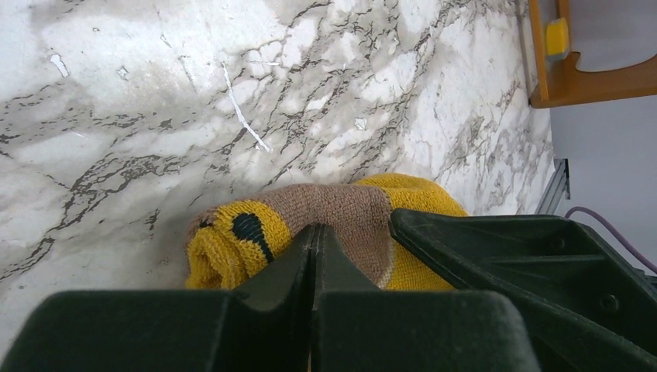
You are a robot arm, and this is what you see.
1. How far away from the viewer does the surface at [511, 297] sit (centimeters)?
11.1
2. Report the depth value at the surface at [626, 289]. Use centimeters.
11.6
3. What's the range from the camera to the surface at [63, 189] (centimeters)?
10.5
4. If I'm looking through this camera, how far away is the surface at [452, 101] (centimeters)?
30.2
